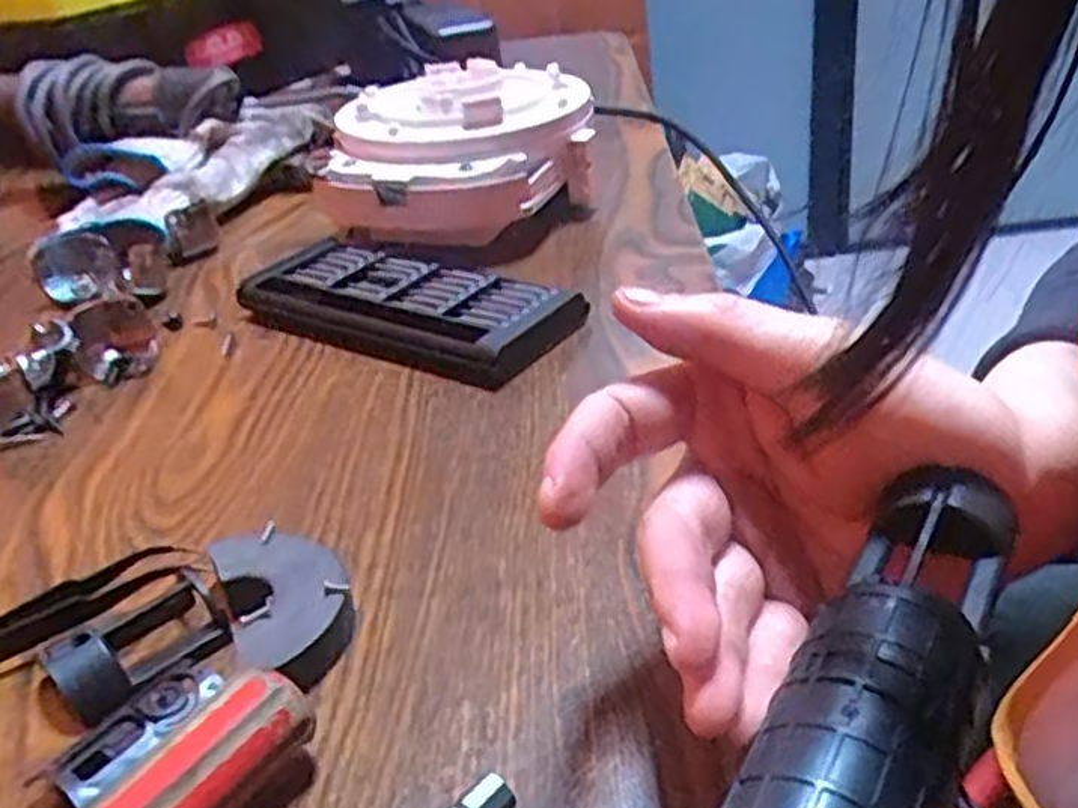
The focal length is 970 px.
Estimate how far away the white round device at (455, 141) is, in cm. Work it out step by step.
Edge pixels: (316, 174), (589, 174)
Actual size ≈ 14.9 cm
Size in the image = 589 - 316 = 273 px
Depth = focal length * actual size / size in the image = 970 * 14.9 / 273 = 52.9 cm
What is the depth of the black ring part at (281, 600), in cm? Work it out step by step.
Edge pixels: (305, 536), (305, 691)
Actual size ≈ 4.4 cm
Size in the image = 691 - 536 = 155 px
Depth = focal length * actual size / size in the image = 970 * 4.4 / 155 = 27.5 cm
